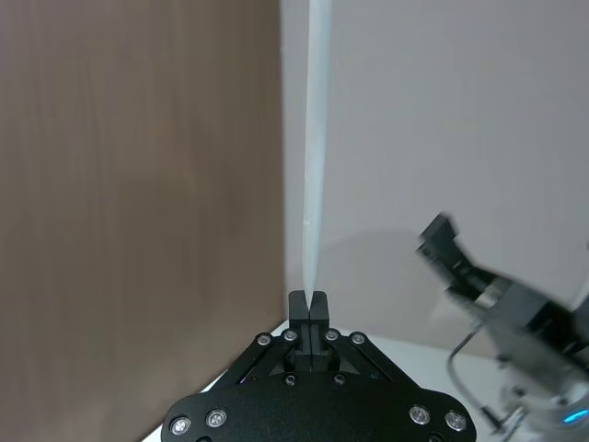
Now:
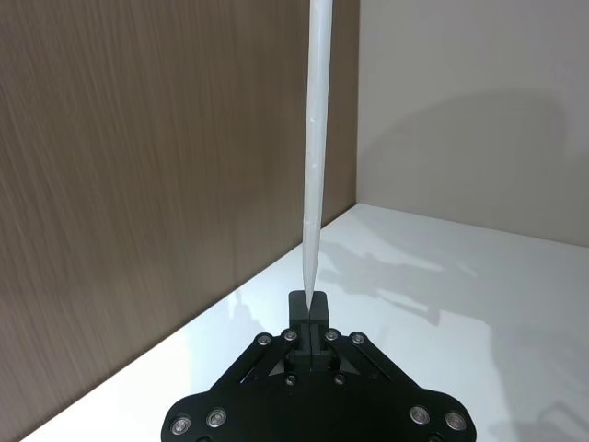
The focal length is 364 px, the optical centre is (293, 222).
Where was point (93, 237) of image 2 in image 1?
[49, 380]
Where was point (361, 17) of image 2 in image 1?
[284, 170]
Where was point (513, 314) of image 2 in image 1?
hidden
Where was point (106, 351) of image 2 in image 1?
out of view
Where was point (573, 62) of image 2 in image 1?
[435, 215]
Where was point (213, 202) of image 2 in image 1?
[157, 335]
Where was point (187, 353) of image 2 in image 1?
out of view
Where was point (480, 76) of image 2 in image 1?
[376, 220]
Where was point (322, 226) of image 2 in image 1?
hidden
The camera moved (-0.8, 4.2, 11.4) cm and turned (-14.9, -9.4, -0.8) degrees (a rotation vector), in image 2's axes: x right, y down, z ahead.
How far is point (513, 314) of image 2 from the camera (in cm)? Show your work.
In image 1: hidden, so can't triangulate
Depth ≈ 43.8 cm
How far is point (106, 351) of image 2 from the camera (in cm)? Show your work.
In image 1: out of view, so can't triangulate
Depth ≈ 37.0 cm
